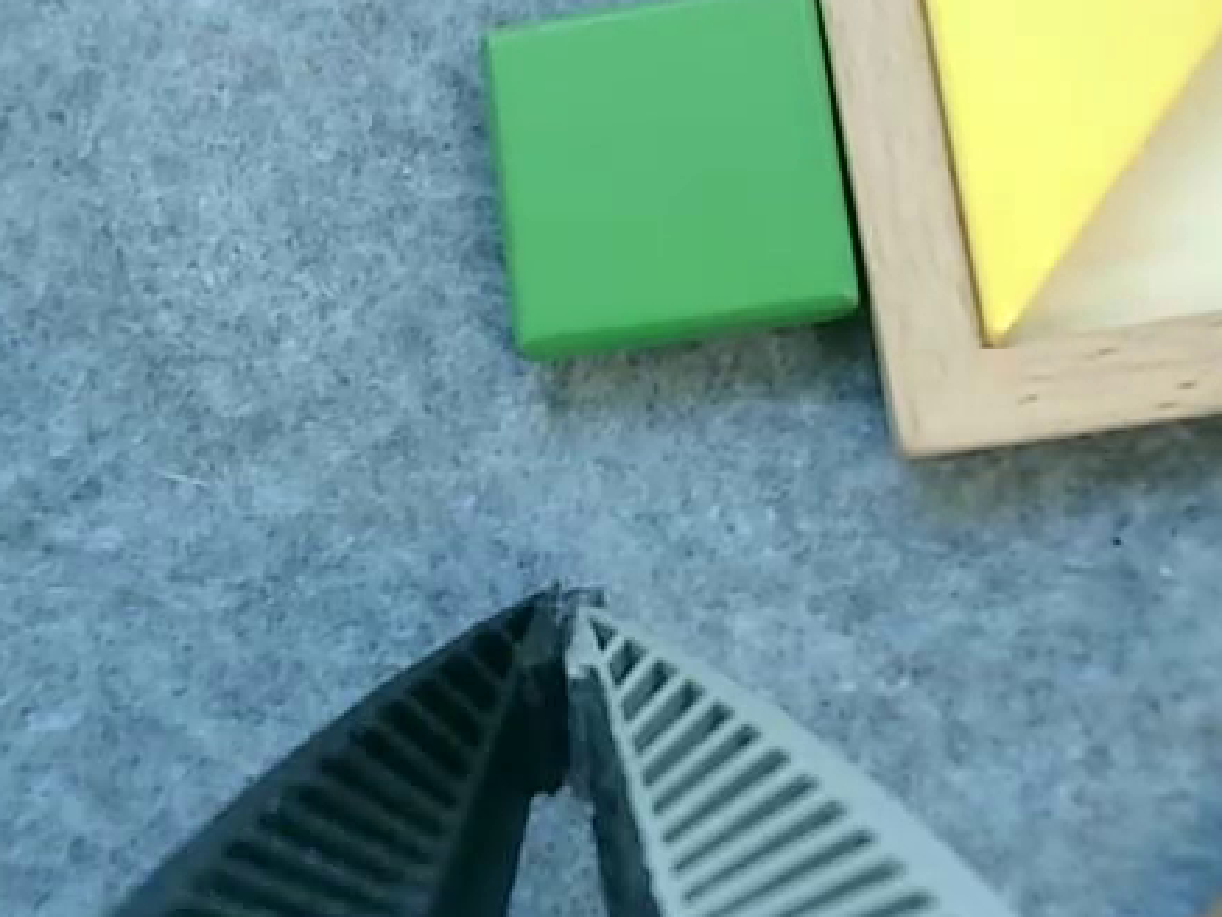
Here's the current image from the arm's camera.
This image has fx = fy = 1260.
Would swinging the camera left bring the square wooden tray at [957, 390] closer to the middle of the image?
A. no
B. yes
A
To remove the part of the square wooden tray at [957, 390] from the shot by discarding one half, left or right, which half goes?
A. right
B. left
A
